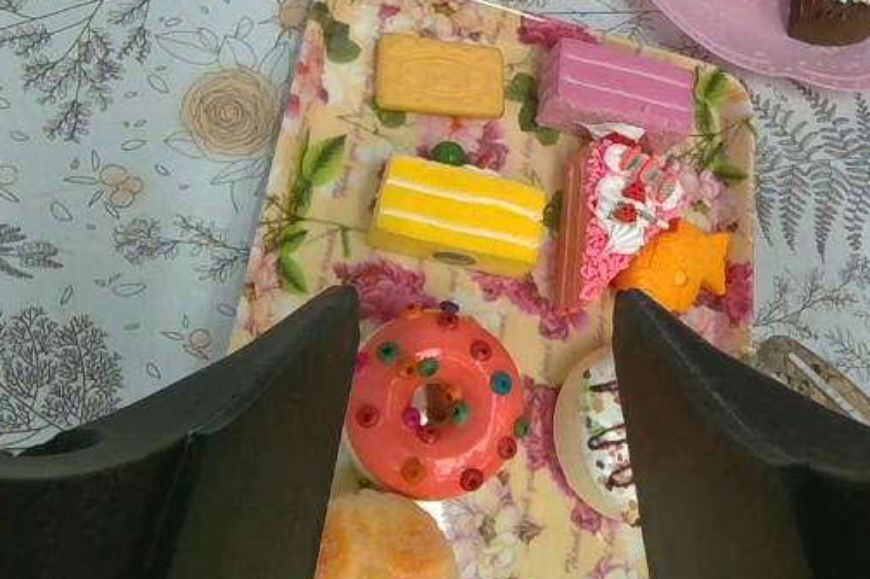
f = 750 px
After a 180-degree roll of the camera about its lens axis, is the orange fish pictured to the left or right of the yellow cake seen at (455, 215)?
left
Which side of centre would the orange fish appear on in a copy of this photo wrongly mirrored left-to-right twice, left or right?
right
